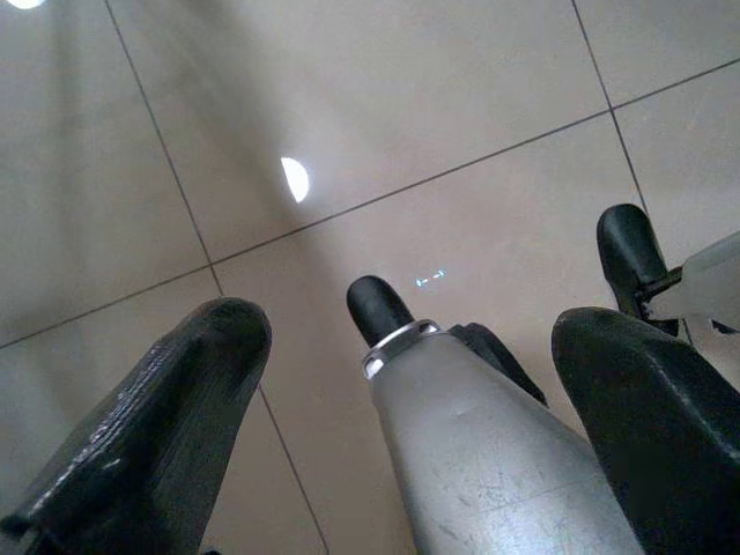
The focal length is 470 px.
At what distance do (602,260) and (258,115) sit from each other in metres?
0.50

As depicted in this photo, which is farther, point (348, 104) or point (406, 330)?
point (348, 104)

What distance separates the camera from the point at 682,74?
0.63 meters

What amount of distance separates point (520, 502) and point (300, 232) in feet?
1.82

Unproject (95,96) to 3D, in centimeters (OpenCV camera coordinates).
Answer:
(-37.1, -23.9, 62.5)

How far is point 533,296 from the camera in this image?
63.9cm

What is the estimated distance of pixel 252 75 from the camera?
2.057ft

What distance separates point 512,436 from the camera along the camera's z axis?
5.63 inches

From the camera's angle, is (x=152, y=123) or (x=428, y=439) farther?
(x=152, y=123)

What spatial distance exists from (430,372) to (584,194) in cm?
51.8

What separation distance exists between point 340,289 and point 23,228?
1.399 ft

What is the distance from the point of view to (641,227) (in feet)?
2.02

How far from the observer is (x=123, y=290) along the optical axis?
641mm

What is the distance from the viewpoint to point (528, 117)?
634mm

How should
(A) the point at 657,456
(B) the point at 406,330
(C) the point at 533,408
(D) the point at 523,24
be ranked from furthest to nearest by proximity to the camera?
1. (D) the point at 523,24
2. (B) the point at 406,330
3. (C) the point at 533,408
4. (A) the point at 657,456

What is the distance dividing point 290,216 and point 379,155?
145 mm

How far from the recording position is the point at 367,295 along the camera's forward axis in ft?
1.71

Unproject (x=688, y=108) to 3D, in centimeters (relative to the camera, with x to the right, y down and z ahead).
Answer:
(41.5, -22.4, 62.8)

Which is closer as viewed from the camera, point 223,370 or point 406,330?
point 223,370

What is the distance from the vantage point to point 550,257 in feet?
2.09

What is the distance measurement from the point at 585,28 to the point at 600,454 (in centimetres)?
68.7

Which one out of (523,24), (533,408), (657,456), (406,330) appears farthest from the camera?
(523,24)

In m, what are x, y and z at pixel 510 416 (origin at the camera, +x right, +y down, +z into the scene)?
(0.044, 0.045, 0.153)
